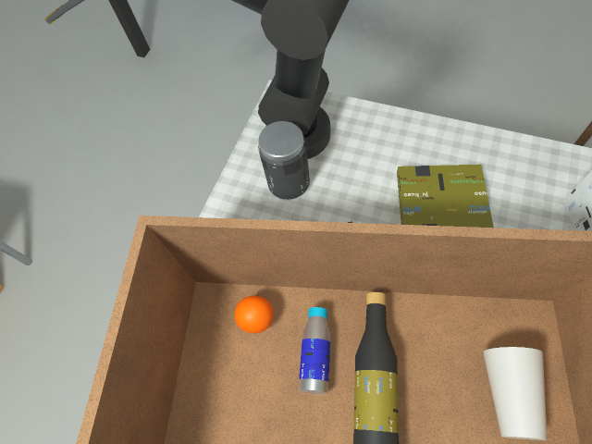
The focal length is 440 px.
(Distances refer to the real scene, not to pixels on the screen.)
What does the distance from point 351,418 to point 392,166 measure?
445mm

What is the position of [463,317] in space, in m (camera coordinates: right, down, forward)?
(0.261, 0.149, 0.680)

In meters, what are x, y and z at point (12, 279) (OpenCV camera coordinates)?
(-1.078, 0.220, 1.663)

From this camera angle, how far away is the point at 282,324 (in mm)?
700

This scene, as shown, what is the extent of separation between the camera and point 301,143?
697mm

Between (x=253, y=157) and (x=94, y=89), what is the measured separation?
1.597 meters

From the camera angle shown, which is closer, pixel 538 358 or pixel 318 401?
pixel 538 358

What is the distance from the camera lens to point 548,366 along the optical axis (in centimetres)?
63.8

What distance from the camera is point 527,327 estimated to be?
26.19 inches

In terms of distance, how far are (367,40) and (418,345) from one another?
1.772 metres

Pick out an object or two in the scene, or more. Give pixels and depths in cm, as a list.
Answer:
- jar (284, 159): 69.6 cm
- cup (518, 391): 56.4 cm
- bottle (315, 353): 63.3 cm

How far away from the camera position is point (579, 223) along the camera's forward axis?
0.717m

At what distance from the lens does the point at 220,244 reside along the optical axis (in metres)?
0.592

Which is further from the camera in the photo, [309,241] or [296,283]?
[296,283]

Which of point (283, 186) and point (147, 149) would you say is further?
point (147, 149)

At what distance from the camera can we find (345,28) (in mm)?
2134

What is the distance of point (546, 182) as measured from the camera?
2.553ft

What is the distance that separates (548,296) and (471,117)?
1331 millimetres
